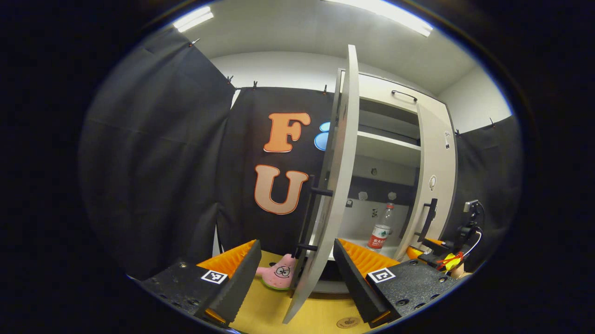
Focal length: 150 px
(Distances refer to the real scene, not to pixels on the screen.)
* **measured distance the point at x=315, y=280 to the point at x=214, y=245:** 0.924 m
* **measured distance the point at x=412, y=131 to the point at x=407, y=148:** 0.241 m
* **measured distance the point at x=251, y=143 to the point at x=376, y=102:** 0.714 m
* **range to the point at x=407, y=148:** 0.397 m
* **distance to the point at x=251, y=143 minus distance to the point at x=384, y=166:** 0.226 m
